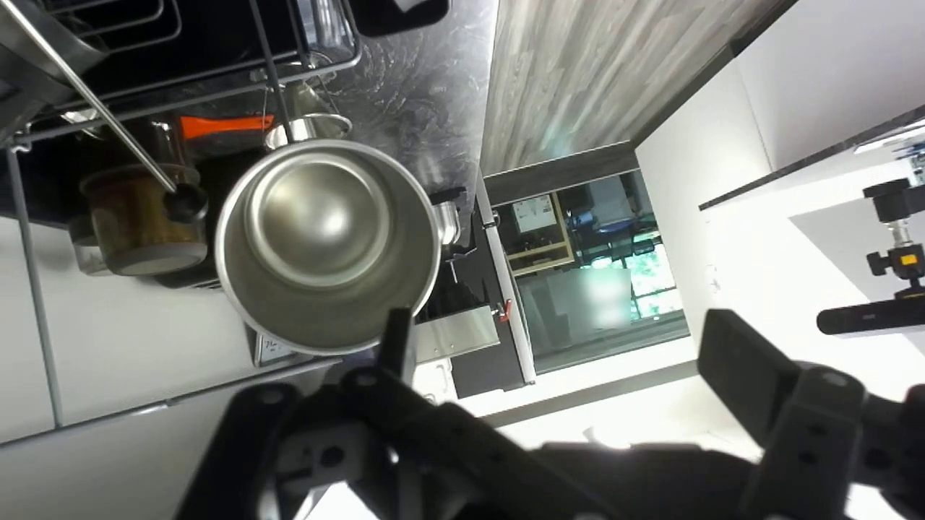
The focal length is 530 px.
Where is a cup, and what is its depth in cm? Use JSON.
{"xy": [321, 245], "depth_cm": 27.7}
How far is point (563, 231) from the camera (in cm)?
566.0
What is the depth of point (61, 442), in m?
0.600
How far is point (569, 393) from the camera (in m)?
5.037
